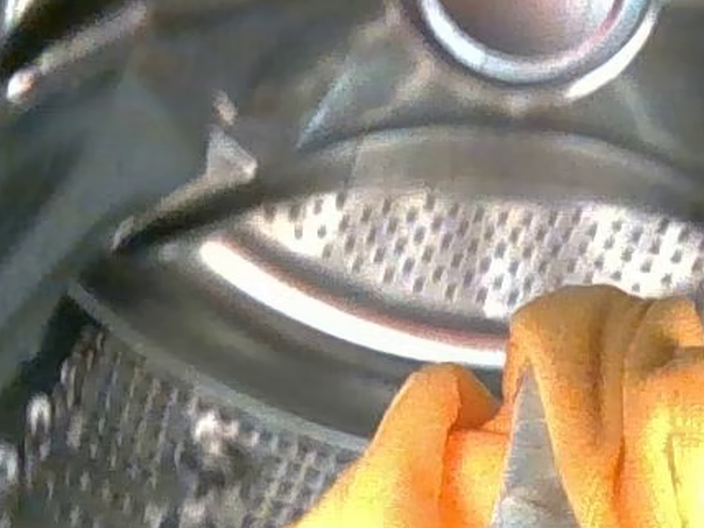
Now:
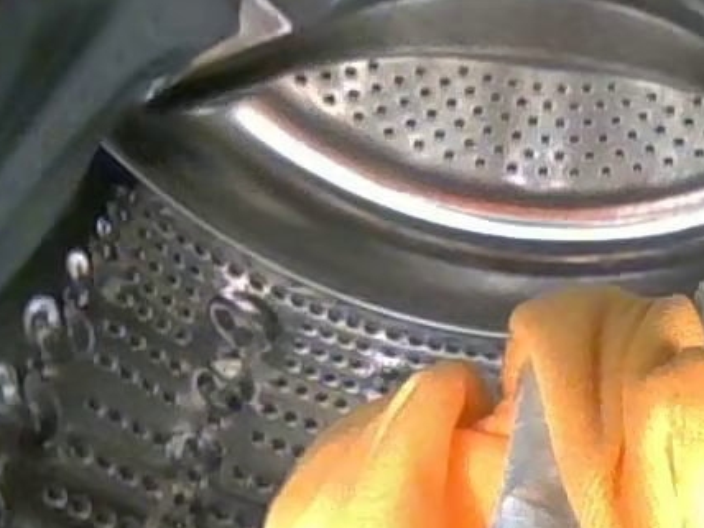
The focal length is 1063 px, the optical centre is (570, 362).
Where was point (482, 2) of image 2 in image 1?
[444, 139]
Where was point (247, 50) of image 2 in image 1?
[213, 191]
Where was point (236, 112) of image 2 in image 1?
[201, 252]
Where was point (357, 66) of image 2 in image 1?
[323, 202]
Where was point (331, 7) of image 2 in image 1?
[296, 148]
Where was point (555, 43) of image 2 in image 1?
[519, 176]
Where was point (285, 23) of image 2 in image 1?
[250, 164]
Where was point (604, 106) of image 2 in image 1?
[570, 234]
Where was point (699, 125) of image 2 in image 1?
[665, 251]
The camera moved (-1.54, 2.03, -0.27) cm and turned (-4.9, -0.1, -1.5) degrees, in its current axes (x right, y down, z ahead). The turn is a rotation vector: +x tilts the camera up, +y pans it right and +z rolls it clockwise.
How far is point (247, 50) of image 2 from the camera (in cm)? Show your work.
Match in image 1: (213, 191)
Lens distortion: small
With the camera's turn undone = (213, 191) rotated by (4.9, 0.1, 1.5) degrees = (215, 87)
Shift in y = 87 - 50 = 37 px
Pixels from centre = 87 - 362 = -275 px
Depth = (focal length * move down - pixels from centre * move ahead) / shift = (1063 * 2.03 - (-275) * (-0.27)) / 37 = (2157.89 - 74.25) / 37 = 2083.64 / 37 = 56.3 cm
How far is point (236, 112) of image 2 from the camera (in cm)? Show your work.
Match in image 1: (201, 252)
Lens distortion: small
With the camera's turn undone = (201, 252) rotated by (4.9, 0.1, 1.5) degrees = (203, 149)
Shift in y = 149 - 112 = 37 px
Pixels from centre = 149 - 362 = -213 px
Depth = (focal length * move down - pixels from centre * move ahead) / shift = (1063 * 2.03 - (-213) * (-0.27)) / 37 = (2157.89 - 57.51) / 37 = 2100.38 / 37 = 56.8 cm
